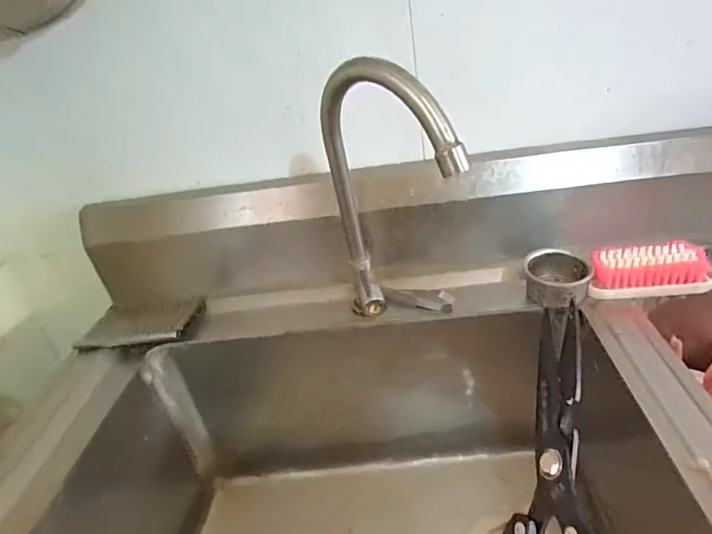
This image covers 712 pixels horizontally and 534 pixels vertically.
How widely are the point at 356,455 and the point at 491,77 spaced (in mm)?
531

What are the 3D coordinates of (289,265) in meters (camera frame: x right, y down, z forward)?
(-0.094, -0.002, 0.699)

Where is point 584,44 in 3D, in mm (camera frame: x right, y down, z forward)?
(260, -253, 519)

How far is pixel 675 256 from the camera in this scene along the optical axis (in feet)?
1.635

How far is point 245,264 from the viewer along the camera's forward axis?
68.9cm

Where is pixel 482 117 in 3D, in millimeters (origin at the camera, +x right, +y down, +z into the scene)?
(154, -181, 563)

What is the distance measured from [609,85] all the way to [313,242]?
1.401ft

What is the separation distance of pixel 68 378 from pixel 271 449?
26.5 cm

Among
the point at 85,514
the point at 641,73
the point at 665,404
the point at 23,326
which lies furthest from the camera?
the point at 23,326

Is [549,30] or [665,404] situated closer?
[665,404]

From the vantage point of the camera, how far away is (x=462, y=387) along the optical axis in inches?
23.72

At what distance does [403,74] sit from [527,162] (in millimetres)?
272

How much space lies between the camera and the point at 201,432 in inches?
25.50

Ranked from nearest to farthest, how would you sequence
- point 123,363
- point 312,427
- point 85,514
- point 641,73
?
point 85,514 < point 641,73 < point 123,363 < point 312,427

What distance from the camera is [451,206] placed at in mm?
562

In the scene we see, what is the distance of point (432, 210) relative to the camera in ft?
1.871

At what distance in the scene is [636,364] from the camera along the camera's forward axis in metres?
0.422

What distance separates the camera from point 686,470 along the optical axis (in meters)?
0.328

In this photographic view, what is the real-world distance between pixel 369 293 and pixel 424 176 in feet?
0.514

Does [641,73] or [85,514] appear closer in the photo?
[85,514]

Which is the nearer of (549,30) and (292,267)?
(549,30)

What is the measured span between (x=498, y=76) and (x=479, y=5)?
7.9 cm

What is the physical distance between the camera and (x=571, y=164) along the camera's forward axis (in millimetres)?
545
